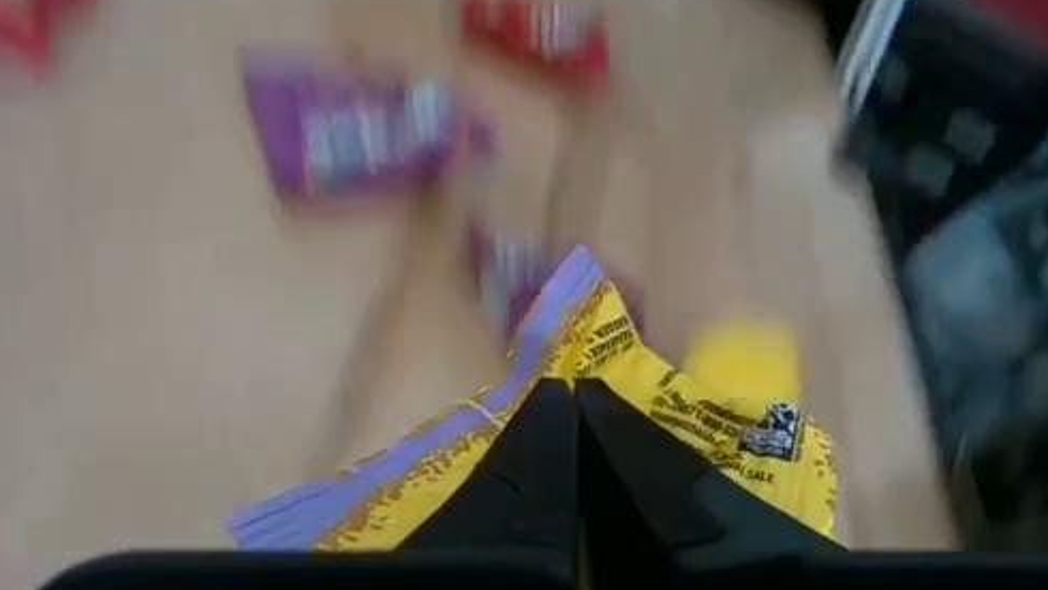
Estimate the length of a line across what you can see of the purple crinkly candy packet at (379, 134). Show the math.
Physical span ≈ 8.4 cm
Edges: (256, 120), (492, 148)
Span in pixels = √((492 − 256)² + (148 − 120)²) = 238 px
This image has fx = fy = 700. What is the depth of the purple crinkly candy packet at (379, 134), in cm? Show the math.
Depth = focal length × physical span / span in pixels = 700 × 8.4 / 238 = 24.7 cm
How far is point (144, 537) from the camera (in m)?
0.156
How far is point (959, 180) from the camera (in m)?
0.632
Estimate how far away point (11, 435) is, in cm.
15.8
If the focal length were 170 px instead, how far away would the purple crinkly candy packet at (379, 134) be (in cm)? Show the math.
Depth = focal length × physical span / span in pixels = 170 × 8.4 / 238 = 6.0 cm
